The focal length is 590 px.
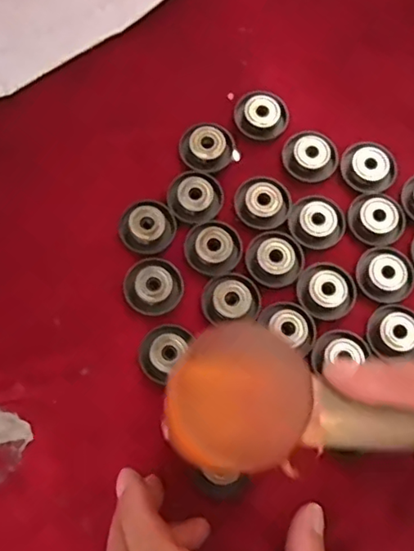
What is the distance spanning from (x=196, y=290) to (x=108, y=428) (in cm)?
9.1

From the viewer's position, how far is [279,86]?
15.05 inches

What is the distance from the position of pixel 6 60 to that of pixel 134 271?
6.32 inches

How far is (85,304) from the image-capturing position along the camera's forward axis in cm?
33.2

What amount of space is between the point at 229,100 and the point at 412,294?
0.542 ft

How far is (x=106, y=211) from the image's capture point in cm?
35.0

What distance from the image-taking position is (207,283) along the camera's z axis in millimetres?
339

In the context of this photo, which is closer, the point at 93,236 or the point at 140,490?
the point at 140,490

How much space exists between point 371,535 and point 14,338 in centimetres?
21.7

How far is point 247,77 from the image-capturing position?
15.13 inches

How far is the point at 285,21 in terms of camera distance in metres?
0.394

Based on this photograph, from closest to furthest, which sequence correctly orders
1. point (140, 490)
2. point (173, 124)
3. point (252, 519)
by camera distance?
point (140, 490) → point (252, 519) → point (173, 124)

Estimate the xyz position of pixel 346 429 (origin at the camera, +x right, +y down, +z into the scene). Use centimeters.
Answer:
(5.8, 6.4, 24.3)

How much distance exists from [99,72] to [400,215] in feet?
0.678

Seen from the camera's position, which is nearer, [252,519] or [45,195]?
[252,519]

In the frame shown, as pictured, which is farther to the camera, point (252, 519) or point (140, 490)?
point (252, 519)

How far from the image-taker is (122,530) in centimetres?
25.6

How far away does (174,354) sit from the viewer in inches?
12.65

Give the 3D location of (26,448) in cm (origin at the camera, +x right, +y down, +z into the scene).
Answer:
(-9.7, 9.3, 30.8)

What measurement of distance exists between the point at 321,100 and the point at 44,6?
0.188 meters

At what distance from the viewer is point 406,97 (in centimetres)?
38.0

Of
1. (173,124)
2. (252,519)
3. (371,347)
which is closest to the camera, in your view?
(252,519)

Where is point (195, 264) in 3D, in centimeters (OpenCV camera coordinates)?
(-0.7, -0.6, 34.3)
